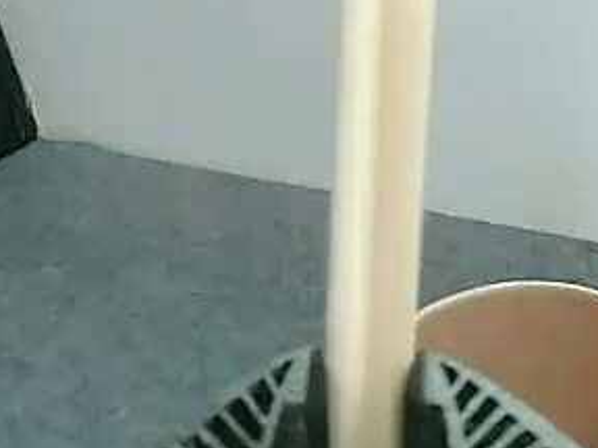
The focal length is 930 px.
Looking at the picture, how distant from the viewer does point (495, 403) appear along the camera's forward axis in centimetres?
11.2

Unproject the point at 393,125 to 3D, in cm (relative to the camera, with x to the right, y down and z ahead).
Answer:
(1.1, -1.2, 11.2)

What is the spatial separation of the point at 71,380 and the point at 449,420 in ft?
1.405

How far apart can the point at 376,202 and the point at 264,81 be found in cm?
50.1

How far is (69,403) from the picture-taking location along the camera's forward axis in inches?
19.56

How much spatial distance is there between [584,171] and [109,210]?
32.9 cm

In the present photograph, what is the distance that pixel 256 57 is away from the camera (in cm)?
59.9

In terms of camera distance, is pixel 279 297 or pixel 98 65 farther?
pixel 98 65

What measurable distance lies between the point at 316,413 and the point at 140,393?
1.269ft

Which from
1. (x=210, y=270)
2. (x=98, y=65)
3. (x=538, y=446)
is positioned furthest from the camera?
(x=98, y=65)

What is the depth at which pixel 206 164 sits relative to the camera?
0.685 metres

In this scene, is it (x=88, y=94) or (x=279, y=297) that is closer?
(x=279, y=297)

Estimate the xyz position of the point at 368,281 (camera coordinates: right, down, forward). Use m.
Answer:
(0.009, 0.007, 0.117)

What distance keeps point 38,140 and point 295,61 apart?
0.296 meters

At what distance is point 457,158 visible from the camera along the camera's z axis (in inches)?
21.48

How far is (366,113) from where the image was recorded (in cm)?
11.2

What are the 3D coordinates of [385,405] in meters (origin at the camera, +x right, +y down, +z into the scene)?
(0.011, 0.023, 0.121)

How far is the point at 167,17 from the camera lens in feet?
2.064

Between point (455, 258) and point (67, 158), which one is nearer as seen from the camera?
point (455, 258)

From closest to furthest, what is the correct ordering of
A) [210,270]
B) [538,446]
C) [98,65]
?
[538,446], [210,270], [98,65]

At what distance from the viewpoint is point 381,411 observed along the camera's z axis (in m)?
0.121

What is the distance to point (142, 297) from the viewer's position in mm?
564
